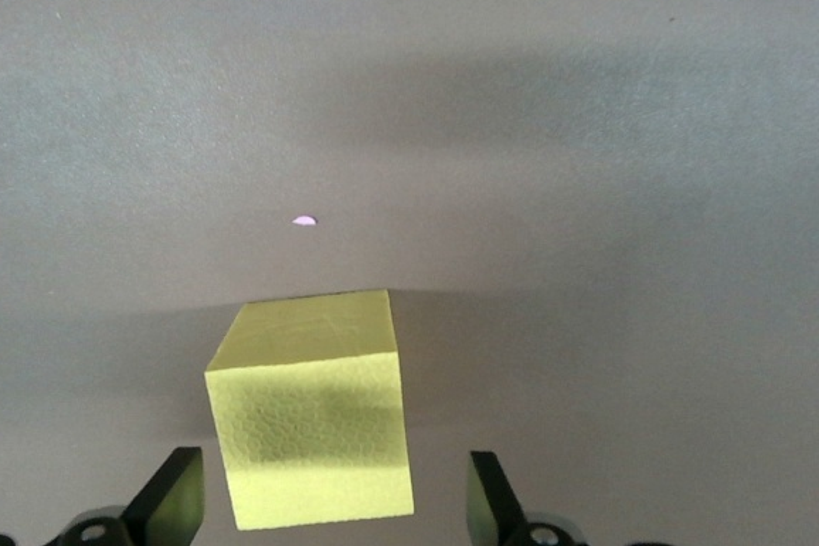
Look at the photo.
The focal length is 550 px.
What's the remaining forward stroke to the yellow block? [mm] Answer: 10 millimetres
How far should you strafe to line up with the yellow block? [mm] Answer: left 7 millimetres
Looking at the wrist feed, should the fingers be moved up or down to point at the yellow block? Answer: up
